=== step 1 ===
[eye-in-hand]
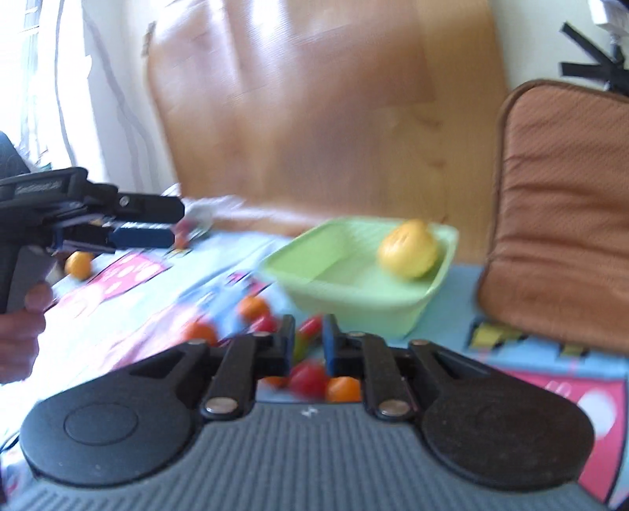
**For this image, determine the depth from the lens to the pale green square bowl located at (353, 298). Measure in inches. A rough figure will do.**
I'd estimate 9 in.

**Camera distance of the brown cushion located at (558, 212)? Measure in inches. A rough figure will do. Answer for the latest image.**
10 in or so.

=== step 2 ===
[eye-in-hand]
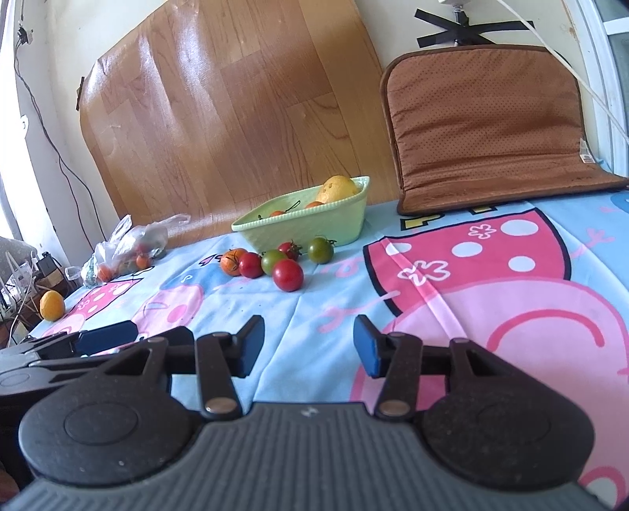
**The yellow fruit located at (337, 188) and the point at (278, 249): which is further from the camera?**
I think the yellow fruit located at (337, 188).

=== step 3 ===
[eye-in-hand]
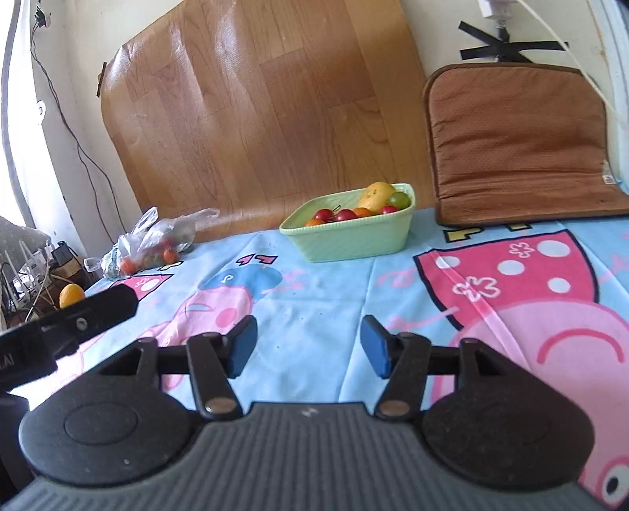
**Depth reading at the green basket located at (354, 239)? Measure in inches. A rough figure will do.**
It's 13 in away.

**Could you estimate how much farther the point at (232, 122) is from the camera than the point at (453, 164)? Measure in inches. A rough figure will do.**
Close to 4 in.

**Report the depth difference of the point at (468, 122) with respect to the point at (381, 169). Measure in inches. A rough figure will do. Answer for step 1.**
Something like -4 in.

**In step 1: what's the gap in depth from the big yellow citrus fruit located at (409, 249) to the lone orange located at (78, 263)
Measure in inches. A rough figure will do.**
Roughly 7 in.

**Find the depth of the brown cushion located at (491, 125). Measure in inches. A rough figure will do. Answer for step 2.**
It's 15 in away.

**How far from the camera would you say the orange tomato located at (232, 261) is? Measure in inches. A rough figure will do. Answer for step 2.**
Depth: 13 in.

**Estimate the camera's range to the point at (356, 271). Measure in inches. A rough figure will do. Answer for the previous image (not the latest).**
Somewhere near 10 in.

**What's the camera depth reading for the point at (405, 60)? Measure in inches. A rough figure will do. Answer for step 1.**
I'd estimate 11 in.

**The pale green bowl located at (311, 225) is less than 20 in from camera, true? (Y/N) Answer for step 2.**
Y

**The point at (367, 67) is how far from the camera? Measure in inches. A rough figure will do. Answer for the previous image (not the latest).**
16 in, roughly.

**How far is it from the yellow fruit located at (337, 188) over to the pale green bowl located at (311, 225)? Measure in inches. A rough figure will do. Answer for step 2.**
That's roughly 4 in.

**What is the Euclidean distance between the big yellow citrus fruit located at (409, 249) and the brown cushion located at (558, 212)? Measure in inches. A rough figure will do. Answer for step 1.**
Approximately 8 in.

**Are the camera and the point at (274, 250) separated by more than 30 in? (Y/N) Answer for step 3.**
N

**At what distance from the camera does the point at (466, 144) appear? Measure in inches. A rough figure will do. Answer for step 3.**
16 in, roughly.

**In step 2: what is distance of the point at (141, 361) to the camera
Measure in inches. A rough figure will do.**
The depth is 3 in.

